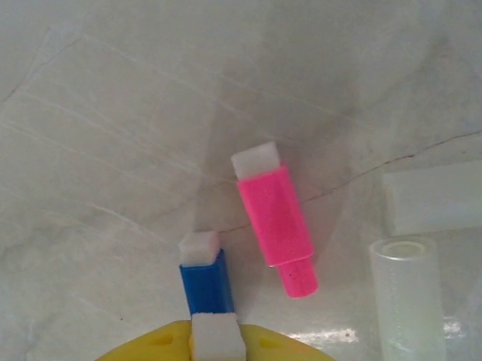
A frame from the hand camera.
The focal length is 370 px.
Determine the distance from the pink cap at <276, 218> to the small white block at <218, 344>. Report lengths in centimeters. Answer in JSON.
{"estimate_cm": 3.4}
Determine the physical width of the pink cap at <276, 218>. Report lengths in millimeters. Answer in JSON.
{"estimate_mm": 13}
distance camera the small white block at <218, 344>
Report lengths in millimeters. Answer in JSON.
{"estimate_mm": 76}
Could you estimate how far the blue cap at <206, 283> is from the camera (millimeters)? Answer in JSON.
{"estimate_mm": 100}
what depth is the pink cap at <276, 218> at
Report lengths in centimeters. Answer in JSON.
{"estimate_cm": 9.3}
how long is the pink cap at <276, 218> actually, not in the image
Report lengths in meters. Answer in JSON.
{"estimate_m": 0.035}
